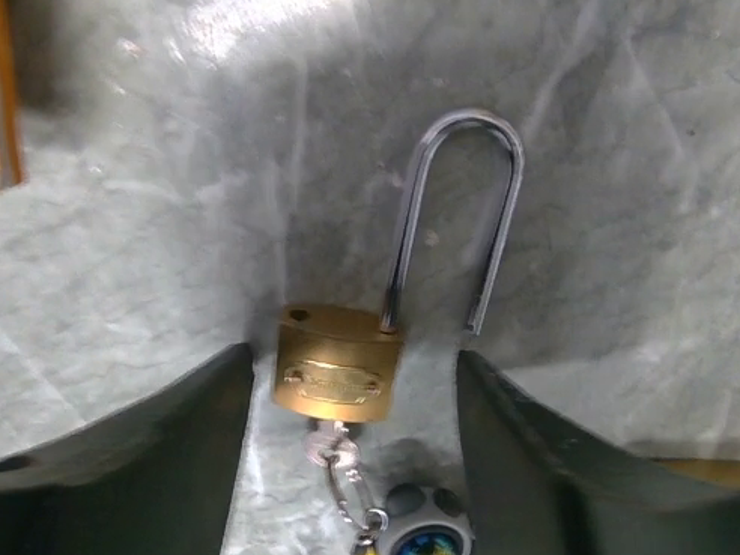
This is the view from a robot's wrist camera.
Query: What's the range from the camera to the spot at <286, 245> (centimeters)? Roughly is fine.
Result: 14
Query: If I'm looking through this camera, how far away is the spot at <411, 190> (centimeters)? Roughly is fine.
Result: 13
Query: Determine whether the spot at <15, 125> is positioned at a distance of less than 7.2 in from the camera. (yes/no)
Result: yes
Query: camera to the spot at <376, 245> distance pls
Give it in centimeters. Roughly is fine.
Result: 14
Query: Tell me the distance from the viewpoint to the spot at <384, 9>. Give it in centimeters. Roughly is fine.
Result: 11
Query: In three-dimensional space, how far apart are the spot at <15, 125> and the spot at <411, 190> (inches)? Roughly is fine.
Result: 3
